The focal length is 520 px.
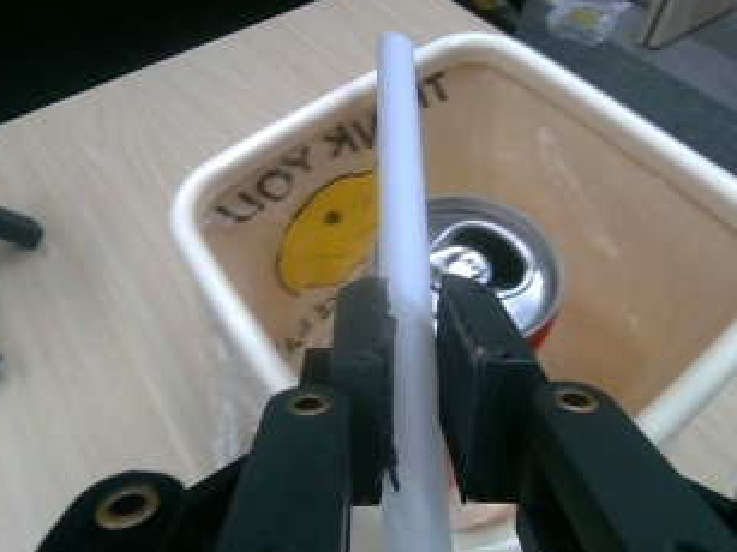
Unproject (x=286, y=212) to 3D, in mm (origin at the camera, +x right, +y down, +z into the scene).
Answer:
(-34, -27, 220)

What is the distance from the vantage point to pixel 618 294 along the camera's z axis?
229 millimetres

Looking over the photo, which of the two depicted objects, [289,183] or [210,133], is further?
[210,133]

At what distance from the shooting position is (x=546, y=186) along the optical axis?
233 mm

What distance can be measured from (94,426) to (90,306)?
8.1 centimetres

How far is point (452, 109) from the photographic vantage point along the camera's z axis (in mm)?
239

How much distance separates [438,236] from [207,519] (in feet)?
0.357

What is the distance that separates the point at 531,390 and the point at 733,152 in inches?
59.63

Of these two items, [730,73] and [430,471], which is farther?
[730,73]

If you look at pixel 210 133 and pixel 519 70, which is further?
pixel 210 133

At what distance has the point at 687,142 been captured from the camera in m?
1.302

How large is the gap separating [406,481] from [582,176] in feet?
0.559

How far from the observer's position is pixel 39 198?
380 mm

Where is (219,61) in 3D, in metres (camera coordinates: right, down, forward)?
(-0.134, -0.194, 0.469)

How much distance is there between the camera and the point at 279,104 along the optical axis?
432 mm

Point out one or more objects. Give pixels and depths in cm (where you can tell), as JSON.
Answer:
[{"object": "white tube", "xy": [402, 234], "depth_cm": 11.5}, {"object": "can", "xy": [483, 274]}]

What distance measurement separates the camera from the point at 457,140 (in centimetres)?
25.2

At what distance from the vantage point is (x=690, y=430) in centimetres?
27.1
